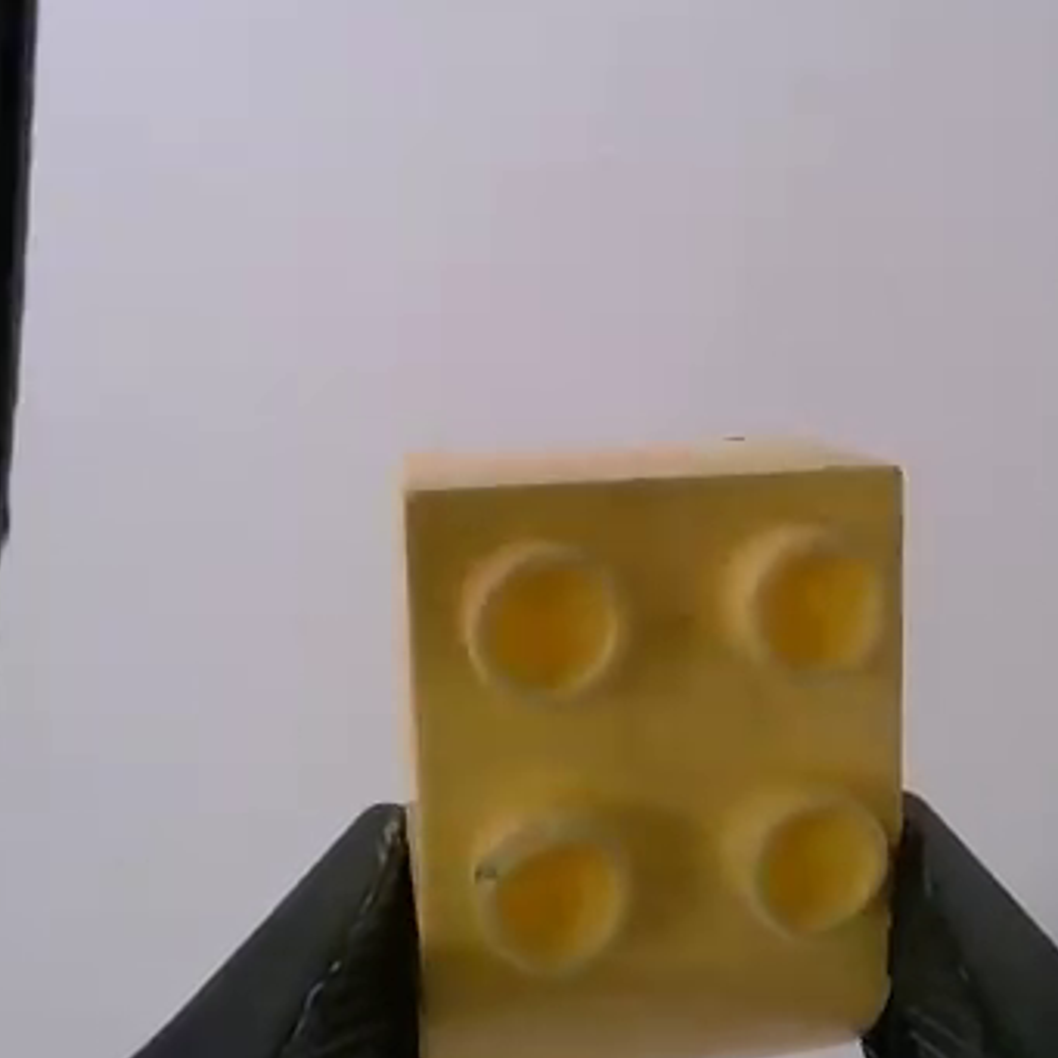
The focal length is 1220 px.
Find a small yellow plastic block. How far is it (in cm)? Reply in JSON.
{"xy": [653, 634], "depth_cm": 7.3}
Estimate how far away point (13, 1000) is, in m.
0.530
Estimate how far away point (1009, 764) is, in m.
0.469
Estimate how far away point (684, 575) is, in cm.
7.3
